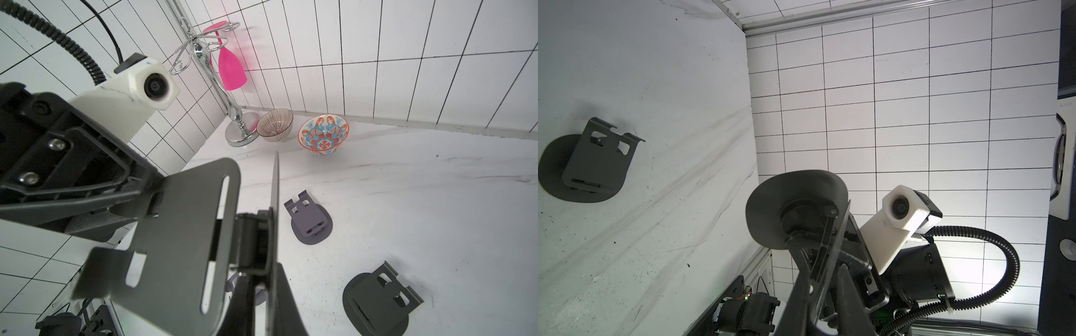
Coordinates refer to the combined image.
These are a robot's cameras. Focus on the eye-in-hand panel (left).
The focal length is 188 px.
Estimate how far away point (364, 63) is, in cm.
43.7
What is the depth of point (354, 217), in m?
0.374
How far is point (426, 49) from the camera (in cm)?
36.0
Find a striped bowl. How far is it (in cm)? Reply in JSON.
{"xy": [275, 125], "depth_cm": 58.5}
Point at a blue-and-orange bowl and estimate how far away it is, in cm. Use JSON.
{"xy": [322, 138], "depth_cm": 49.6}
